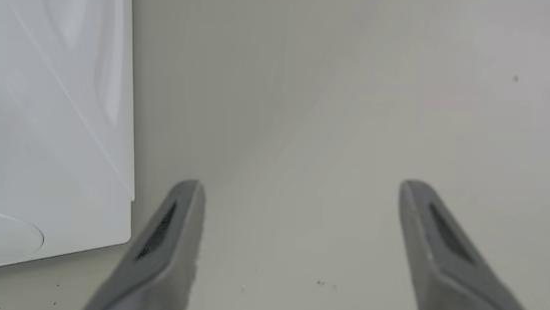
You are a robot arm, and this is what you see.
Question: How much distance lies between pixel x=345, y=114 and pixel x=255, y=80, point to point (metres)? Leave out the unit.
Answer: 0.117

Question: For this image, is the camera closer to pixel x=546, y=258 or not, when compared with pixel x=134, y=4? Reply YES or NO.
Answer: YES

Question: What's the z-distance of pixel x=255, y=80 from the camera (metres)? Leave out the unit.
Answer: 0.592

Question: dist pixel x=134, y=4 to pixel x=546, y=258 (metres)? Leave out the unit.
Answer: 0.589

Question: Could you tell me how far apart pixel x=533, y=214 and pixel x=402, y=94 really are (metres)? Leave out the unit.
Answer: 0.189

